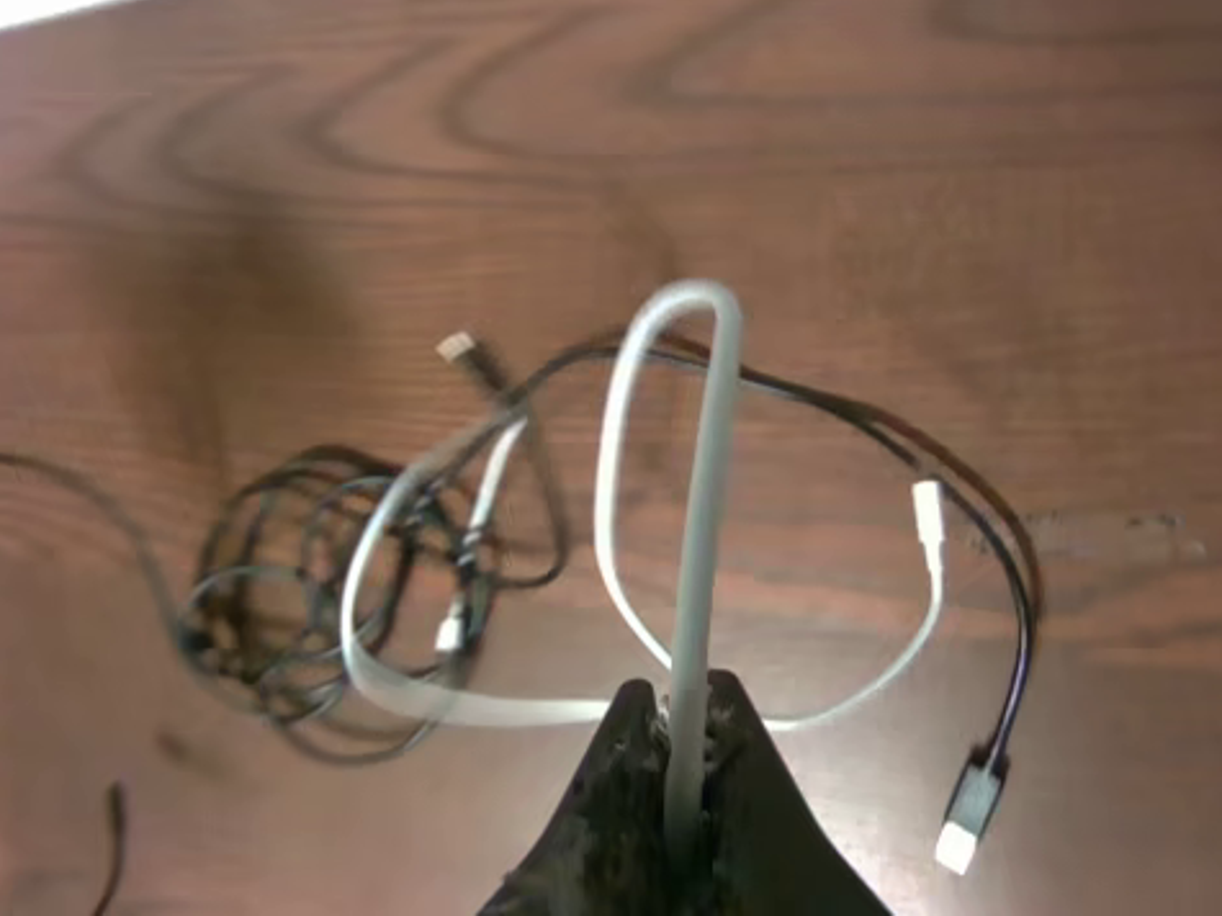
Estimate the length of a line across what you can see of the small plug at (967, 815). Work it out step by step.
Actual size: about 4.6 cm
Opposite edges: (947, 867), (989, 762)
Apparent size = sqrt((989 - 947)^2 + (867 - 762)^2) = 113 px
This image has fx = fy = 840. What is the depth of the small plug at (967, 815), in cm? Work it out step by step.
Depth = focal length * actual size / apparent size = 840 * 4.6 / 113 = 34.2 cm
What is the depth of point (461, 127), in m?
0.421
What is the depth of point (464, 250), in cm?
41.7
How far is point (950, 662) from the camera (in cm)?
33.0
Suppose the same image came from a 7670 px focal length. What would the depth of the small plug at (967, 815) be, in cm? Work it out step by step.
Depth = focal length * actual size / apparent size = 7670 * 4.6 / 113 = 312.2 cm
